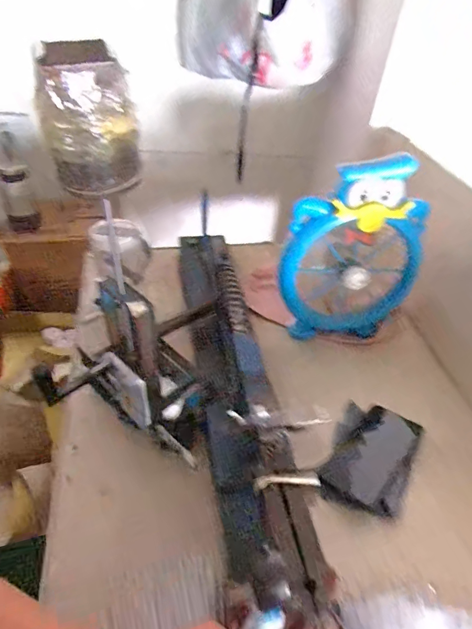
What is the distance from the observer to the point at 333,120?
1209 millimetres

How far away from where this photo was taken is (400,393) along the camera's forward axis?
2.222 ft

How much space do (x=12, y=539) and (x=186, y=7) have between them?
3.395ft

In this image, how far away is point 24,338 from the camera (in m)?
1.140

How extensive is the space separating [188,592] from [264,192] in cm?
124.1

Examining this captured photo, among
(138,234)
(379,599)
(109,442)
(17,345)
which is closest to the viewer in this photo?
(379,599)

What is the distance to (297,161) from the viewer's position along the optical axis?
134.2 cm

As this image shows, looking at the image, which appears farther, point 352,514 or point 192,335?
point 192,335

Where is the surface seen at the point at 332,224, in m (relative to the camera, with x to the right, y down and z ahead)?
(0.143, -0.134, 0.622)

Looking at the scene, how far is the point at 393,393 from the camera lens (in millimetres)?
682

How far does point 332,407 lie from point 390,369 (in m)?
0.117

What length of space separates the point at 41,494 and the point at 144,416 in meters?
0.257

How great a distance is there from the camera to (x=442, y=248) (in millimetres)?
691

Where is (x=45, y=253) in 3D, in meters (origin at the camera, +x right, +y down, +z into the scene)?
(-0.509, -0.164, 1.118)

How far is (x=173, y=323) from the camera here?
65.5 cm

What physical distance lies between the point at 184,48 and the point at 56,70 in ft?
3.178

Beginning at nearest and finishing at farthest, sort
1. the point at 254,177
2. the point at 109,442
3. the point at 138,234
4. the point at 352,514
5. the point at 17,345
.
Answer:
the point at 352,514 < the point at 109,442 < the point at 138,234 < the point at 17,345 < the point at 254,177

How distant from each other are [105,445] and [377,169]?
53.8 cm

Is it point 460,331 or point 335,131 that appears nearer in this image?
point 460,331

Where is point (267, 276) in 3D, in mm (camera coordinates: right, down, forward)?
(63, -76, 838)

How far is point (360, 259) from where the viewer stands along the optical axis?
68.0cm

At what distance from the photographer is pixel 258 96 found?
934 mm
